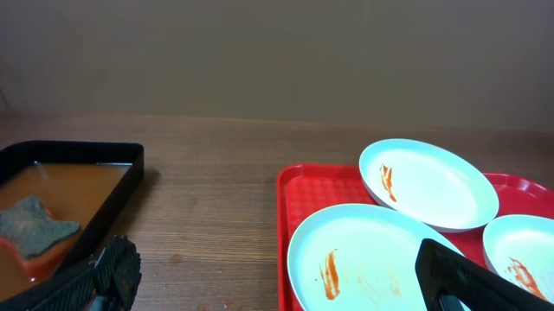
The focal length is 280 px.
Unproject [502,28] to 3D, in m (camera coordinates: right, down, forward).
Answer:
(0.420, -0.238, 0.519)

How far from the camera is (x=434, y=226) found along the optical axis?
328 millimetres

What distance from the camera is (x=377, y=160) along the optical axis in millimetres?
438

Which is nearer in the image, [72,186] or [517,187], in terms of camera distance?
[72,186]

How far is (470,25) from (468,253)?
42.9cm

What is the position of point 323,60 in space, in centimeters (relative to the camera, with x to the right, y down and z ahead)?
(8.9, -18.6, 54.6)

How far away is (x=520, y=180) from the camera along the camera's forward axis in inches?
17.06

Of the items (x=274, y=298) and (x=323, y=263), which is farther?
(x=323, y=263)

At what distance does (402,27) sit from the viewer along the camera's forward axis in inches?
20.28

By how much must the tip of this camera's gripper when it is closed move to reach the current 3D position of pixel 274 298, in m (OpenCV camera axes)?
(-0.002, 0.098, 0.164)

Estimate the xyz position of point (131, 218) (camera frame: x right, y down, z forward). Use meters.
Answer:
(-0.176, 0.075, 0.335)

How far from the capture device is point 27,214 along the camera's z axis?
11.24 inches

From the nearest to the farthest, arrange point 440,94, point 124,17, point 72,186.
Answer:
1. point 72,186
2. point 124,17
3. point 440,94

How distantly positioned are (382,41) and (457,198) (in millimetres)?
313

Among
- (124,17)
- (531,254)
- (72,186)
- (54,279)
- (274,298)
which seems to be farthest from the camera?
(124,17)

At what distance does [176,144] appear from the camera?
0.49 m

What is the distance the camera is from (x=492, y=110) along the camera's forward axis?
605 mm

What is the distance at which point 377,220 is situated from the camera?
1.105ft

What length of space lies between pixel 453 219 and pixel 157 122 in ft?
1.76

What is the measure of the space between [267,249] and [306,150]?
0.23 meters

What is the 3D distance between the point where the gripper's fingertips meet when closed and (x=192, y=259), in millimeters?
226

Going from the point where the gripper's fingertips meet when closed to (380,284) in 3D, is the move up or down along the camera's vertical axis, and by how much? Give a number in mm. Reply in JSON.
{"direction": "down", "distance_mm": 92}

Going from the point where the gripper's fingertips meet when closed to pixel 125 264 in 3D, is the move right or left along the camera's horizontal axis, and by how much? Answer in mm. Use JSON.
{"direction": "left", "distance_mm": 47}

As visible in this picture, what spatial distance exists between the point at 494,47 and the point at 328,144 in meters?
0.38

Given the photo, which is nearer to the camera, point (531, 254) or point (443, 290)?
point (443, 290)

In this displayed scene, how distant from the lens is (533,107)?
60.3 cm

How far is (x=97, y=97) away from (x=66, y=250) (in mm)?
419
